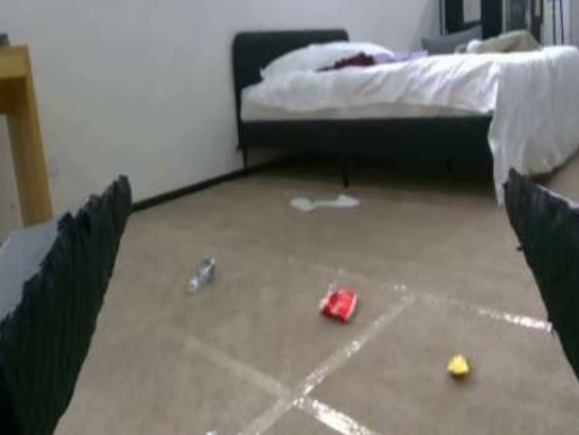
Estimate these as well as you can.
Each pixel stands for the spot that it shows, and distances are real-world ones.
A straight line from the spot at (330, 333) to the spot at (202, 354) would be 0.38 m long.
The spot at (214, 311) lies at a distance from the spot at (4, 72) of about 1.33 m.
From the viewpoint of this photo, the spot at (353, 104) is 2.78 m away.
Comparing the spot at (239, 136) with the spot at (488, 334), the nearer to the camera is the spot at (488, 334).
